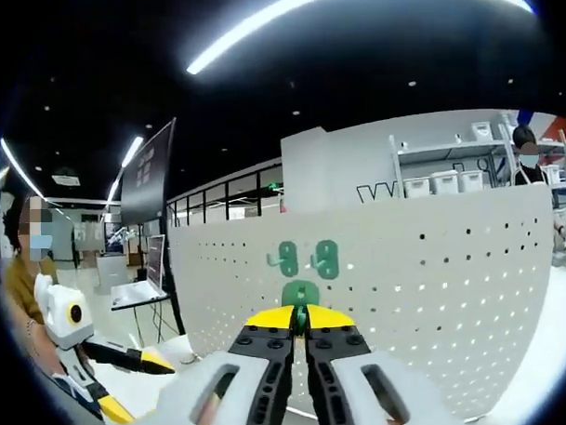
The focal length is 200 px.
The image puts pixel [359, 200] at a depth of 8 ft.
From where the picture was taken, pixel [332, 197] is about 9 ft away.
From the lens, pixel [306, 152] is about 9 ft away.
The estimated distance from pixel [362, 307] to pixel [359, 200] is 8 ft.
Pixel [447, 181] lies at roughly 5 ft from the camera.
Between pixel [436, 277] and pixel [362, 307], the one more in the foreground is pixel [436, 277].
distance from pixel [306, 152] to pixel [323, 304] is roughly 9 ft
